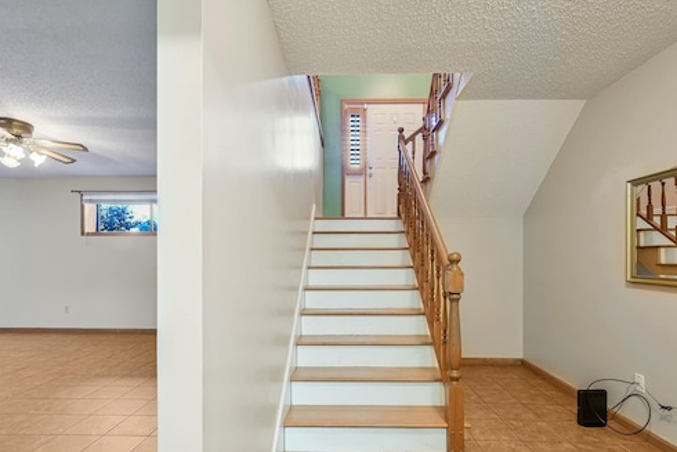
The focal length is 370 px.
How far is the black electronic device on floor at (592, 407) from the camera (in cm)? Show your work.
Edge pixels: (592, 388), (592, 427)
True size ≈ 27.1 cm
Apparent size = 427 - 388 = 39 px
Distance = focal length × true size / apparent size = 370 × 27.1 / 39 = 257.1 cm
